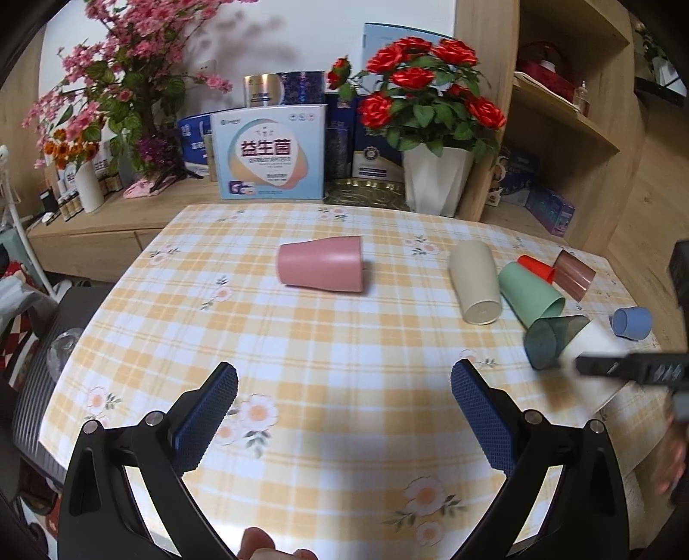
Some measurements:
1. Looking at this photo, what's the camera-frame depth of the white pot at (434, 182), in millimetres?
Around 508 millimetres.
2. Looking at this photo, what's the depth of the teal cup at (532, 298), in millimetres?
Around 288 millimetres.
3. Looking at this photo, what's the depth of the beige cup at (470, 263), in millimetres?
Around 324 millimetres.
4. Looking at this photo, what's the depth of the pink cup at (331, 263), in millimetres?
Around 308 millimetres.
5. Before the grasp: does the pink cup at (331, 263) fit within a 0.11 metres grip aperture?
yes
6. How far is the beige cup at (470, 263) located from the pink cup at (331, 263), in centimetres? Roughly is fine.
~18 centimetres
